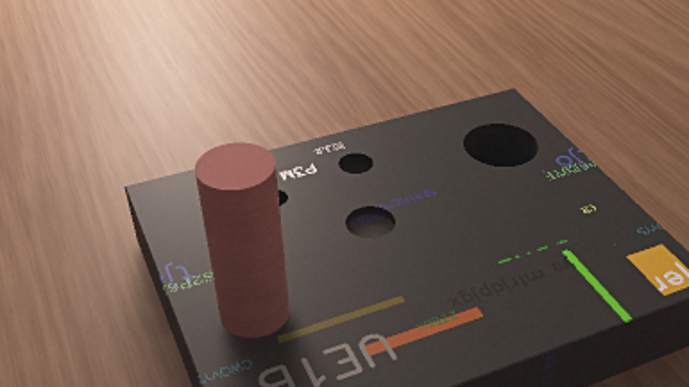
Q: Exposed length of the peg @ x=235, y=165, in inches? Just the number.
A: 2.5
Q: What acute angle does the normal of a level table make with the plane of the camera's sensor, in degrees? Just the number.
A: 38
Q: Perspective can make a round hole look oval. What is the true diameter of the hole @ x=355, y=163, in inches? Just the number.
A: 0.6
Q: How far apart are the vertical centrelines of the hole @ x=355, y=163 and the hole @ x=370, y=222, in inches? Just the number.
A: 1.5
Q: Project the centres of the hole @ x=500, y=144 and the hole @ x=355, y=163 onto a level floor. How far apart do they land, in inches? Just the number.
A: 2.5
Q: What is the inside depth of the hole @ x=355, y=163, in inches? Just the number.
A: 0.2
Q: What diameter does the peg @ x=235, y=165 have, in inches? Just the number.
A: 0.9
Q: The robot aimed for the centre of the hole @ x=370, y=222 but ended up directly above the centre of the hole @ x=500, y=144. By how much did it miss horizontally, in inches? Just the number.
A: 3.0
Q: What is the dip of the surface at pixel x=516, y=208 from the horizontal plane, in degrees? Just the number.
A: 0
